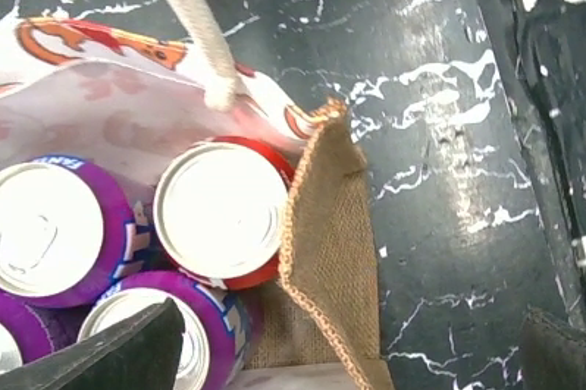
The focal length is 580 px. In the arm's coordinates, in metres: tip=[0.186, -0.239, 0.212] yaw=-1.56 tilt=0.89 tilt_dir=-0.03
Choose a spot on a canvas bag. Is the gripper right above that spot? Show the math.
Canvas bag: pixel (320, 374)
Where the gripper would land: (340, 296)
Offset right in the image ≈ -0.009 m
Offset up in the image ≈ -0.044 m
Image right, in the arm's axes = (cos(yaw), sin(yaw)) = (cos(-1.56), sin(-1.56)) = (0.011, -1.000)
Image up, in the arm's axes = (-sin(yaw), cos(yaw)) = (1.000, 0.011)
Move = offset right × image right + offset up × image up = -0.009 × (0.011, -1.000) + (-0.044) × (1.000, 0.011) = (-0.044, 0.009) m
Target = tip + move = (0.186, -0.239) + (-0.044, 0.009) = (0.142, -0.230) m
Distance to move = √((-0.044)² + 0.009²) = 0.045 m
Lined up (within 0.02 m)? 0.045 ≥ 0.02, so no
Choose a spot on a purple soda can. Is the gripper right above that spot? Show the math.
Purple soda can: pixel (59, 227)
Where the gripper would land: (340, 296)
Offset right in the image ≈ -0.112 m
Offset up in the image ≈ 0.028 m
Image right, in the arm's axes = (cos(yaw), sin(yaw)) = (cos(-1.56), sin(-1.56)) = (0.011, -1.000)
Image up, in the arm's axes = (-sin(yaw), cos(yaw)) = (1.000, 0.011)
Move = offset right × image right + offset up × image up = -0.112 × (0.011, -1.000) + 0.028 × (1.000, 0.011) = (0.027, 0.112) m
Target = tip + move = (0.186, -0.239) + (0.027, 0.112) = (0.213, -0.127) m
Distance to move = √(0.027² + 0.112²) = 0.115 m
Lined up (within 0.02 m)? 0.115 ≥ 0.02, so no
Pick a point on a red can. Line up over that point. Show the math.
Red can: pixel (222, 194)
Where the gripper would land: (340, 296)
Offset right in the image ≈ -0.048 m
Offset up in the image ≈ 0.042 m
Image right, in the arm's axes = (cos(yaw), sin(yaw)) = (cos(-1.56), sin(-1.56)) = (0.011, -1.000)
Image up, in the arm's axes = (-sin(yaw), cos(yaw)) = (1.000, 0.011)
Move = offset right × image right + offset up × image up = -0.048 × (0.011, -1.000) + 0.042 × (1.000, 0.011) = (0.041, 0.048) m
Target = tip + move = (0.186, -0.239) + (0.041, 0.048) = (0.227, -0.191) m
Distance to move = √(0.041² + 0.048²) = 0.063 m
Lined up before moving (within 0.02 m)? 0.063 ≥ 0.02, so no
